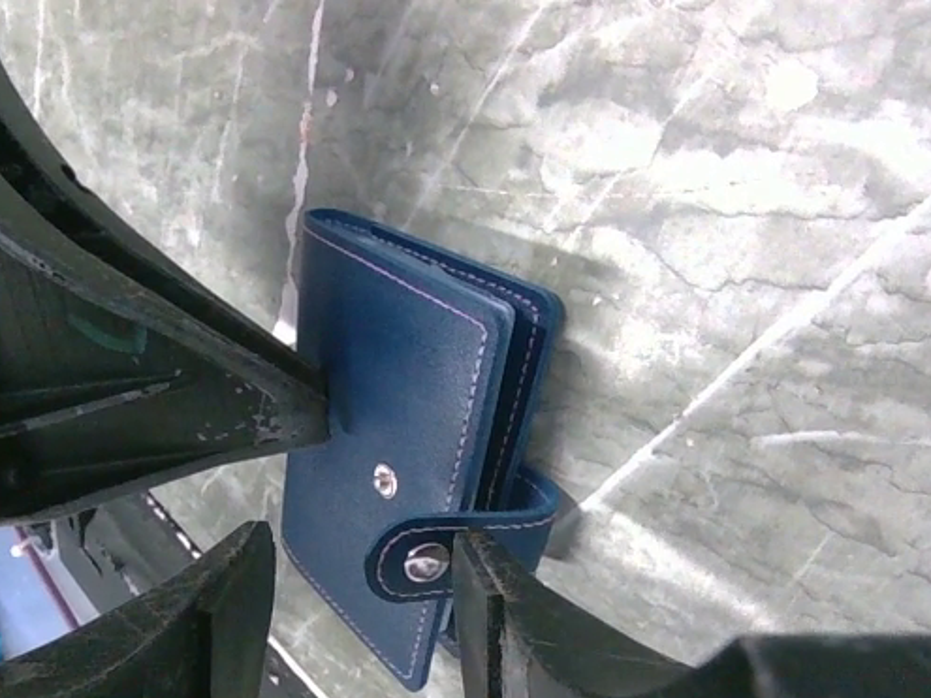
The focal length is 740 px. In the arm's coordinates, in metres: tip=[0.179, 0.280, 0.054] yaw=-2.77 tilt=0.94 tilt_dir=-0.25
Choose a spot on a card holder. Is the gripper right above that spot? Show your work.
Card holder: pixel (429, 343)
Spot straight below the gripper: (390, 523)
Offset right in the image ≈ -0.007 m (measured in the arm's xy plane; from this camera angle, the point appears right of the landing spot)
Offset up in the image ≈ 0.034 m
Image right, in the arm's axes = (cos(yaw), sin(yaw)) = (cos(-2.77), sin(-2.77)) = (-0.932, -0.363)
Image up, in the arm's axes = (-sin(yaw), cos(yaw)) = (0.363, -0.932)
Move = offset right × image right + offset up × image up = -0.007 × (-0.932, -0.363) + 0.034 × (0.363, -0.932) = (0.019, -0.029) m
Goal = tip + move = (0.179, 0.280) + (0.019, -0.029) = (0.198, 0.251) m
Distance to move = √(0.019² + (-0.029)²) = 0.035 m
Lined up (within 0.02 m)? 0.035 ≥ 0.02, so no
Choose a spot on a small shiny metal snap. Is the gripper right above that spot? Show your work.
Small shiny metal snap: pixel (426, 565)
Spot straight below the gripper: (390, 523)
Offset right in the image ≈ 0.006 m
Offset up in the image ≈ -0.009 m
Image right, in the arm's axes = (cos(yaw), sin(yaw)) = (cos(-2.77), sin(-2.77)) = (-0.932, -0.363)
Image up, in the arm's axes = (-sin(yaw), cos(yaw)) = (0.363, -0.932)
Move = offset right × image right + offset up × image up = 0.006 × (-0.932, -0.363) + (-0.009) × (0.363, -0.932) = (-0.009, 0.006) m
Goal = tip + move = (0.179, 0.280) + (-0.009, 0.006) = (0.170, 0.286) m
Distance to move = √((-0.009)² + 0.006²) = 0.011 m
Lined up (within 0.02 m)? 0.011 < 0.02, so yes
